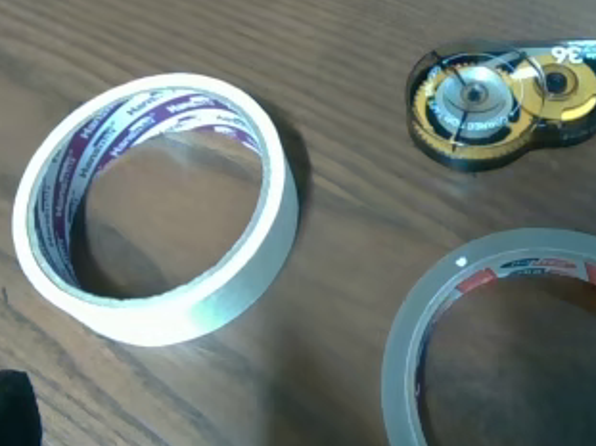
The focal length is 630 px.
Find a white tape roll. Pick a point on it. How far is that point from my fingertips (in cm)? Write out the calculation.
Where the fingertips would meet: at (313, 406), depth ≈ 9.5 cm
White tape roll: at (171, 102), depth ≈ 22.7 cm
Forward = object depth - fingertip depth = 22.7 - 9.5 = 13.2 cm
Right of the fingertips ≈ -5.3 cm
Down from the fingertips ≈ -6.4 cm
Straight-line distance = √(forward² + right² + down²) = √(13.2² + (-5.3)² + (-6.4)²) = 15.6 cm
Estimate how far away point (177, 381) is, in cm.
19.0
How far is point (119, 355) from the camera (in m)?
0.20
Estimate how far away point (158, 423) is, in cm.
18.4
